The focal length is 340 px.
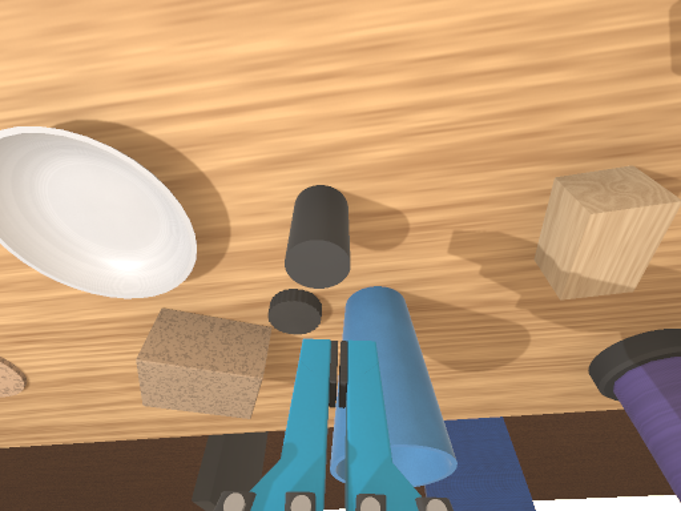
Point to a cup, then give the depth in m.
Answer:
[401,390], 0.183 m

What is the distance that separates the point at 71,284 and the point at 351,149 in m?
0.19

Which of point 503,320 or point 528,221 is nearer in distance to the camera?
point 528,221

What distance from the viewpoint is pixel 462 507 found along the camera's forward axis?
1.29 m

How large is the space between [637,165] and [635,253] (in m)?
0.05

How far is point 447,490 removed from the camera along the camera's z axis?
133.4cm

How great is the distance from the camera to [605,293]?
20.3cm

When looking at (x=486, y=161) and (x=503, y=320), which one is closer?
(x=486, y=161)

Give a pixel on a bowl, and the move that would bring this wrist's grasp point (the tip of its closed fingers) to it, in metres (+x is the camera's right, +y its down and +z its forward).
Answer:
[91, 216], offset (-0.147, -0.058, 0.083)

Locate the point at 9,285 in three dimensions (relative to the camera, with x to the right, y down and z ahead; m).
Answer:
(-0.238, 0.022, 0.248)

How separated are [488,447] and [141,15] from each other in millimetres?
1711

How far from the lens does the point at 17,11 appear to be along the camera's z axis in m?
0.14

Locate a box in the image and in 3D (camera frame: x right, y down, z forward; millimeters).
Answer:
(202, 363), at (-96, 76, 241)

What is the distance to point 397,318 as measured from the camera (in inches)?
8.95

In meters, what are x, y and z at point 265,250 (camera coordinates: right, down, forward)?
(-0.050, -0.003, 0.228)

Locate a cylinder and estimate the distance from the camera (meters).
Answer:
(319, 238), 0.159 meters

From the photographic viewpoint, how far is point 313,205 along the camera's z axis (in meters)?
0.18

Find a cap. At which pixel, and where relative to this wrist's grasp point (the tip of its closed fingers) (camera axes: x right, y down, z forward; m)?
[295,312], offset (-0.032, 0.006, 0.129)

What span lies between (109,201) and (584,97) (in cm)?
25.6

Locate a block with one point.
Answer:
(603, 230)

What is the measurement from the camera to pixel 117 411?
37.7 centimetres

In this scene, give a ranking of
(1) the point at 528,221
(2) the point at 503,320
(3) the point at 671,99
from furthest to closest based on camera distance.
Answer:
1. (2) the point at 503,320
2. (1) the point at 528,221
3. (3) the point at 671,99

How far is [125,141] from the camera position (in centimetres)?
17.9
